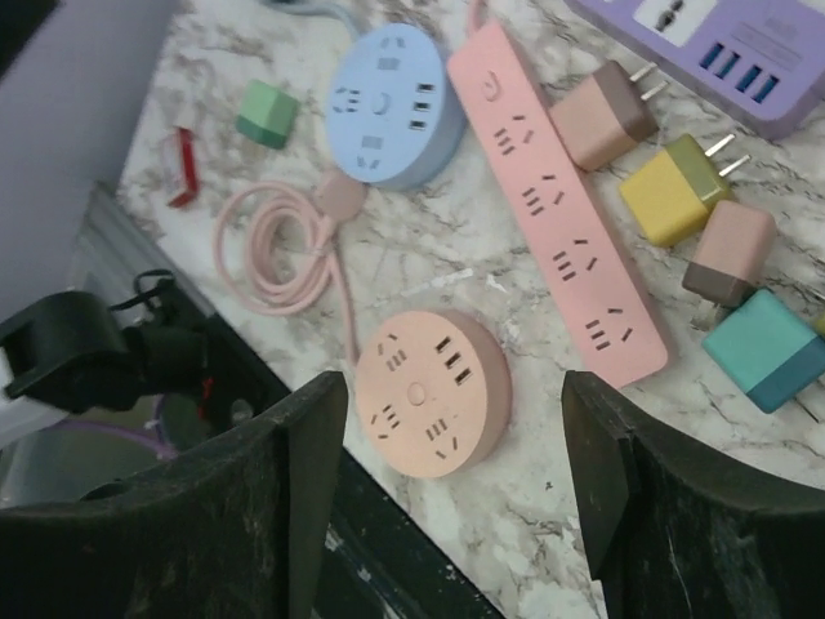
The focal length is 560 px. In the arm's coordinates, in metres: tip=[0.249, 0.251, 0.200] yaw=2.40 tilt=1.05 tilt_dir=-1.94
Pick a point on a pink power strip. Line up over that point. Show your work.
Pink power strip: at (623, 341)
Going straight down, the gripper lands at: (634, 365)
Gap right in the image ≈ -0.005 m
Gap up in the image ≈ 0.013 m
Image right, in the arm's axes = (cos(yaw), sin(yaw)) = (cos(2.40), sin(2.40)) = (-0.737, 0.675)
Image up, in the arm's axes = (-sin(yaw), cos(yaw)) = (-0.675, -0.737)
Move = gap right × image right + gap up × image up = -0.005 × (-0.737, 0.675) + 0.013 × (-0.675, -0.737) = (-0.005, -0.013) m
New position = tip + move = (0.249, 0.251) + (-0.005, -0.013) = (0.244, 0.238) m
Distance to move = √((-0.005)² + (-0.013)²) = 0.014 m
Lined up before the move (within 0.02 m)? 0.014 < 0.02, so yes
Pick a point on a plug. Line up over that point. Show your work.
Plug: at (603, 119)
Going straight down, the gripper lands at: (634, 365)
Gap right in the image ≈ -0.012 m
Gap up in the image ≈ 0.131 m
Image right, in the arm's axes = (cos(yaw), sin(yaw)) = (cos(2.40), sin(2.40)) = (-0.737, 0.675)
Image up, in the arm's axes = (-sin(yaw), cos(yaw)) = (-0.675, -0.737)
Move = gap right × image right + gap up × image up = -0.012 × (-0.737, 0.675) + 0.131 × (-0.675, -0.737) = (-0.080, -0.105) m
New position = tip + move = (0.249, 0.251) + (-0.080, -0.105) = (0.169, 0.146) m
Distance to move = √((-0.080)² + (-0.105)²) = 0.132 m
Lined up before the move (within 0.02 m)? 0.132 ≥ 0.02, so no
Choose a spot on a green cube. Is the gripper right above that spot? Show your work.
Green cube: at (270, 106)
Going straight down, the gripper lands at: (634, 365)
Gap right in the image ≈ -0.292 m
Gap up in the image ≈ 0.206 m
Image right, in the arm's axes = (cos(yaw), sin(yaw)) = (cos(2.40), sin(2.40)) = (-0.737, 0.675)
Image up, in the arm's axes = (-sin(yaw), cos(yaw)) = (-0.675, -0.737)
Move = gap right × image right + gap up × image up = -0.292 × (-0.737, 0.675) + 0.206 × (-0.675, -0.737) = (0.076, -0.349) m
New position = tip + move = (0.249, 0.251) + (0.076, -0.349) = (0.325, -0.098) m
Distance to move = √(0.076² + (-0.349)²) = 0.357 m
Lined up (within 0.02 m)? 0.357 ≥ 0.02, so no
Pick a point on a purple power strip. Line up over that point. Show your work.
Purple power strip: at (759, 58)
Going straight down, the gripper lands at: (634, 365)
Gap right in the image ≈ 0.065 m
Gap up in the image ≈ 0.142 m
Image right, in the arm's axes = (cos(yaw), sin(yaw)) = (cos(2.40), sin(2.40)) = (-0.737, 0.675)
Image up, in the arm's axes = (-sin(yaw), cos(yaw)) = (-0.675, -0.737)
Move = gap right × image right + gap up × image up = 0.065 × (-0.737, 0.675) + 0.142 × (-0.675, -0.737) = (-0.144, -0.061) m
New position = tip + move = (0.249, 0.251) + (-0.144, -0.061) = (0.105, 0.190) m
Distance to move = √((-0.144)² + (-0.061)²) = 0.156 m
Lined up before the move (within 0.02 m)? 0.156 ≥ 0.02, so no
